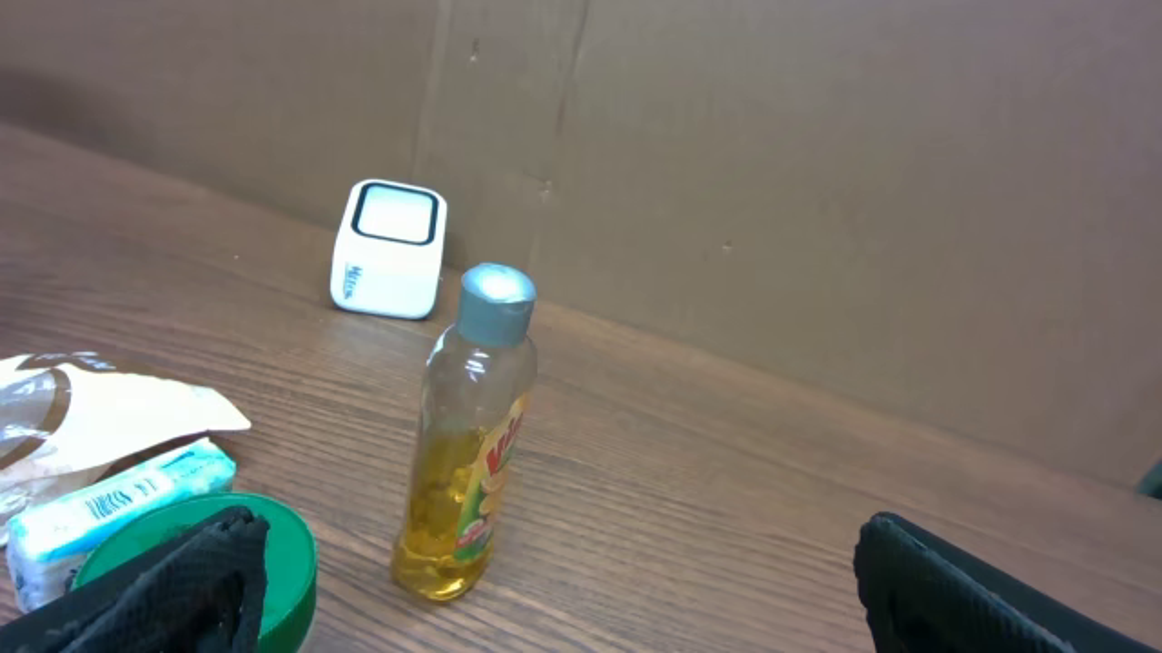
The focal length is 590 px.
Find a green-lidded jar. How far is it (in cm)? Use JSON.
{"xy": [293, 554], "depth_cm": 19.4}
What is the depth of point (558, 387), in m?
0.491
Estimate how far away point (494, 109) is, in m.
0.593
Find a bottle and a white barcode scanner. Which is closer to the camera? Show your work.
Bottle: at (482, 361), depth ≈ 23.9 cm
White barcode scanner: at (389, 243), depth ≈ 51.0 cm
Depths: 23.9 < 51.0
Closer: bottle
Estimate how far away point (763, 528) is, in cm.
39.6
